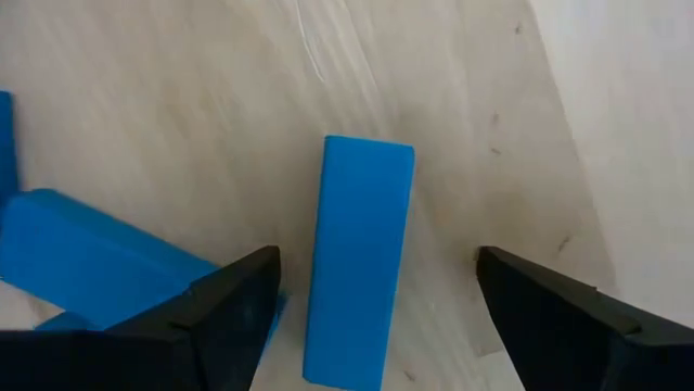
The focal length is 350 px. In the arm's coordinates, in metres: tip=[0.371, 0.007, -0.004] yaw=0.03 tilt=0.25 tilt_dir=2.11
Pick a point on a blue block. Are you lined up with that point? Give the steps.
Blue block: at (367, 166)
Going straight down, the gripper lands at: (382, 257)
Offset right in the image ≈ -0.004 m
Offset up in the image ≈ 0.028 m
Image right, in the arm's axes = (cos(yaw), sin(yaw)) = (cos(0.03), sin(0.03)) = (1.000, 0.030)
Image up, in the arm's axes = (-sin(yaw), cos(yaw)) = (-0.030, 1.000)
Move = offset right × image right + offset up × image up = -0.004 × (1.000, 0.030) + 0.028 × (-0.030, 1.000) = (-0.005, 0.028) m
Goal = tip + move = (0.371, 0.007) + (-0.005, 0.028) = (0.366, 0.035) m
Distance to move = √((-0.005)² + 0.028²) = 0.028 m
Lined up (within 0.02 m)? 0.028 ≥ 0.02, so no
